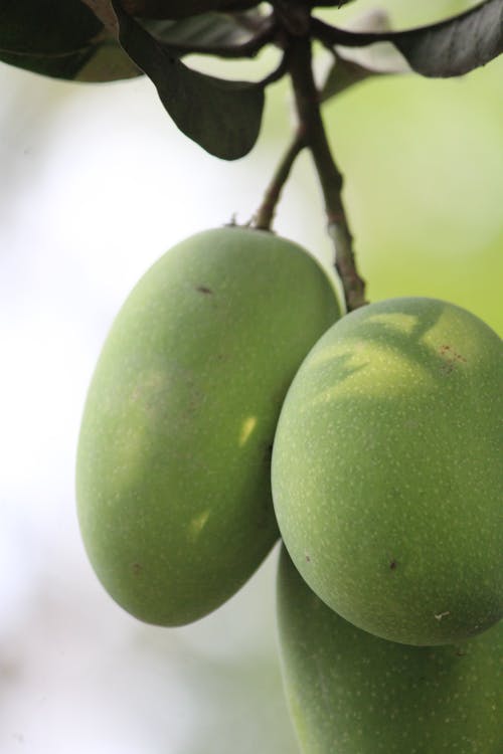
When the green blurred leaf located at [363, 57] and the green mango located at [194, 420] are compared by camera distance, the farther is the green blurred leaf.
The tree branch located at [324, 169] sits 52 cm from the camera.
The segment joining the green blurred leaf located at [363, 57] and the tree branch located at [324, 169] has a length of 5 cm.
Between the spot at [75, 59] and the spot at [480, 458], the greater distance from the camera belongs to the spot at [75, 59].
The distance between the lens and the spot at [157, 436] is 47 cm.
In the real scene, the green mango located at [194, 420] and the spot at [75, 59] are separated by 12 cm, point to point.
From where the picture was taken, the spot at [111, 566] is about 47 cm away.
